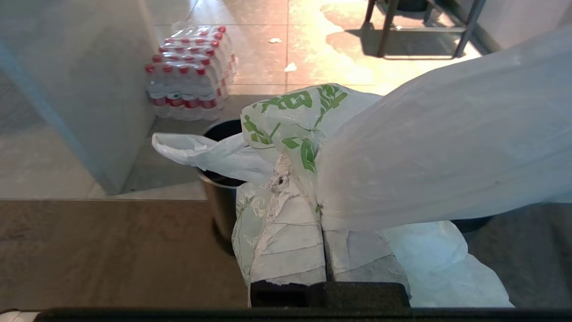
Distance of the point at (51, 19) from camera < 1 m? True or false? true
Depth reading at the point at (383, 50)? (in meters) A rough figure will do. 1.42
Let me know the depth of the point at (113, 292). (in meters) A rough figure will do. 0.70
